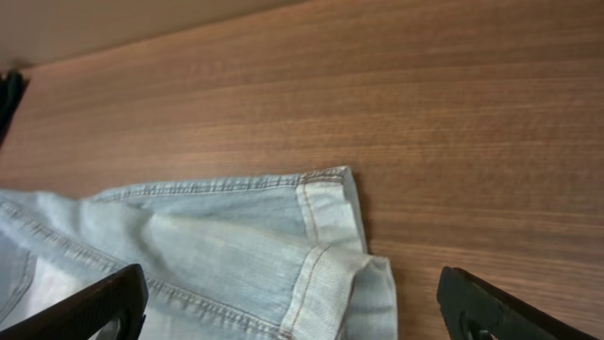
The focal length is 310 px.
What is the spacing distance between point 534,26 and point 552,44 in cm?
1.9

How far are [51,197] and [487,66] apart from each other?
1.392 feet

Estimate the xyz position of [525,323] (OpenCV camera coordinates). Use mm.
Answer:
(46, 32, 62)

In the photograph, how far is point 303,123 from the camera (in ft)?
0.817

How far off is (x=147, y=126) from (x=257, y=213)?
0.561 feet

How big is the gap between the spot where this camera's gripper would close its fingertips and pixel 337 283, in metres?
0.090

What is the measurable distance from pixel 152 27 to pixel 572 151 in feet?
1.366

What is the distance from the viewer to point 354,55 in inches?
10.19

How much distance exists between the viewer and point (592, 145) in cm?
17.4

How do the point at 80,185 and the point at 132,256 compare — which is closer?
the point at 132,256

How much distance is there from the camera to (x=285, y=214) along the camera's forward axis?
0.720ft

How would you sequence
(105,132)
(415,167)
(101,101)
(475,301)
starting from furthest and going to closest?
(101,101), (105,132), (415,167), (475,301)

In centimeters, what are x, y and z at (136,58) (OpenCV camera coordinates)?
(-20.1, -13.7, 37.5)

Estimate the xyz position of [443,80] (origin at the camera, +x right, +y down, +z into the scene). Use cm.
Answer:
(10.5, -6.4, 22.1)

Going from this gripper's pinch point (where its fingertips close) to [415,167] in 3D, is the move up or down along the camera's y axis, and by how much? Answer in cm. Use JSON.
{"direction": "up", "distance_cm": 3.6}

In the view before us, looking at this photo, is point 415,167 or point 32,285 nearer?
point 415,167

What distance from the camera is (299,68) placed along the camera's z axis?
0.900ft

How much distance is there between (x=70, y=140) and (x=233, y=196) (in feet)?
0.818

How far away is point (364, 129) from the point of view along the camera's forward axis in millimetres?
228

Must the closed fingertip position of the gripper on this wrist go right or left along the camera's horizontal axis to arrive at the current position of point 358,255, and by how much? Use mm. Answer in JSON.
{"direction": "right", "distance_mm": 35}

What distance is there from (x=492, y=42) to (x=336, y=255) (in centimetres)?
19.0

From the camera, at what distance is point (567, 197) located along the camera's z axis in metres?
0.168

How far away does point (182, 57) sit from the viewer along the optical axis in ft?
1.123

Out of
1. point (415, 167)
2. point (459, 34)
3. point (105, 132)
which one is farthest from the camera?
point (105, 132)

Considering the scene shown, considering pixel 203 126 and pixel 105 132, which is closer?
pixel 203 126

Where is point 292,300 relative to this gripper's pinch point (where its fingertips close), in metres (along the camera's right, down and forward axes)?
(-0.004, 0.048, 0.096)

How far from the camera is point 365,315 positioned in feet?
0.564
